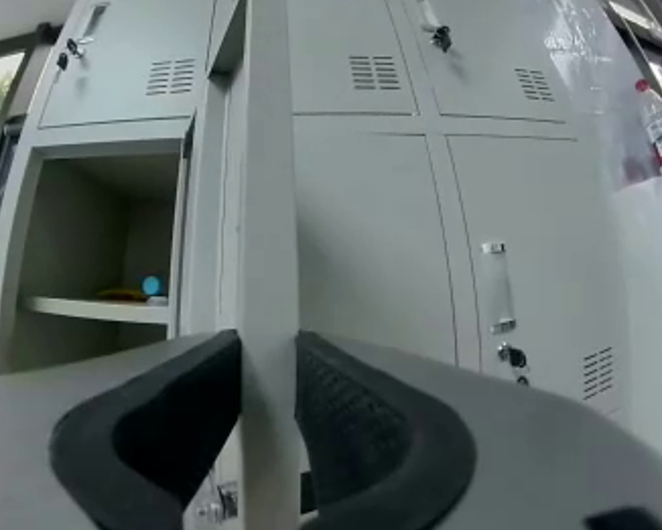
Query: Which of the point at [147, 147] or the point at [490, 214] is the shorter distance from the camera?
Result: point at [147, 147]
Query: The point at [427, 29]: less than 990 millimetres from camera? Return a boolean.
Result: true
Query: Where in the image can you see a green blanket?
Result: not found
